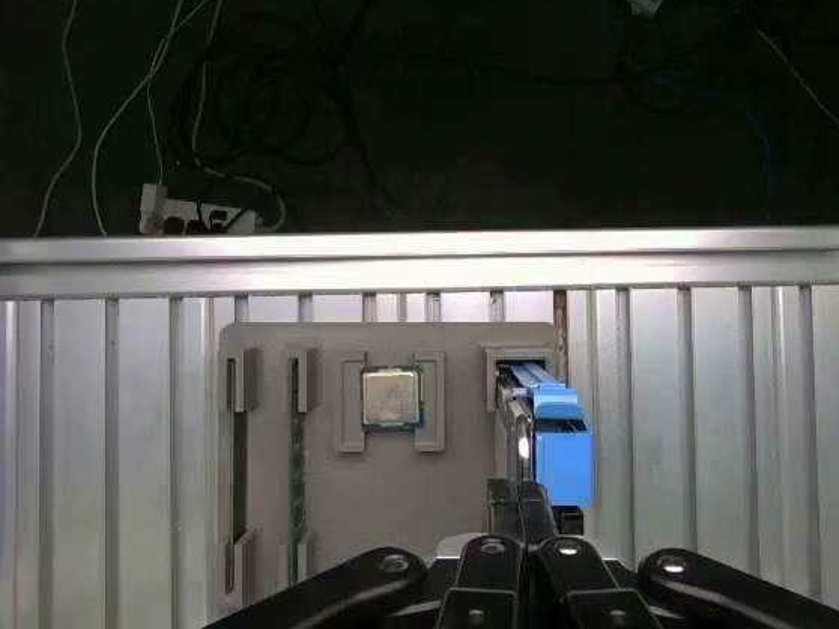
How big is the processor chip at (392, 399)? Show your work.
Real size: about 3.5 cm
Edge pixels: (391, 367), (393, 427)
Size in pixels = sqrt((393 - 391)^2 + (427 - 367)^2) = 60 px
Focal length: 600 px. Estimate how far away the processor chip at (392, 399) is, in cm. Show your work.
Depth = focal length * real size / size in pixels = 600 * 3.5 / 60 = 35.0 cm
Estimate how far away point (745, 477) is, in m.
0.38
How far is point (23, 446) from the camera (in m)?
0.36
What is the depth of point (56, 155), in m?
1.20
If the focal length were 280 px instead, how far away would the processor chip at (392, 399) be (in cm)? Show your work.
Depth = focal length * real size / size in pixels = 280 * 3.5 / 60 = 16.3 cm
